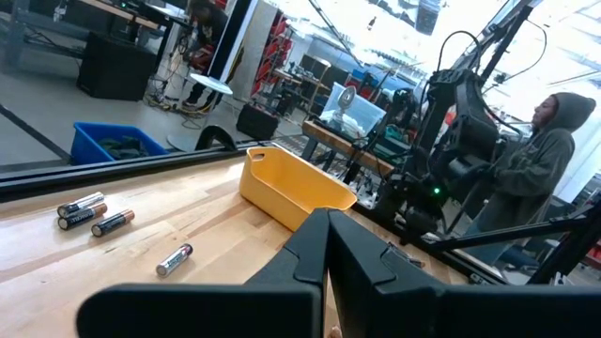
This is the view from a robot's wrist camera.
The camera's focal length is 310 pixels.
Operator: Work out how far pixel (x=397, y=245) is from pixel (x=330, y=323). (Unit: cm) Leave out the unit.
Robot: 36.9
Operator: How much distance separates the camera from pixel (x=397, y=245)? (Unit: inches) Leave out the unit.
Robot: 26.7
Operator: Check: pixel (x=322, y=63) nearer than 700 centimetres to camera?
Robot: Yes
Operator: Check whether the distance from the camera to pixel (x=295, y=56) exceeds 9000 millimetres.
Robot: No
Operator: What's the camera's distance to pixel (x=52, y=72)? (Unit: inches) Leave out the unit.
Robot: 118.3
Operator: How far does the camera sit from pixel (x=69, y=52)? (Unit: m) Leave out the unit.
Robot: 3.025
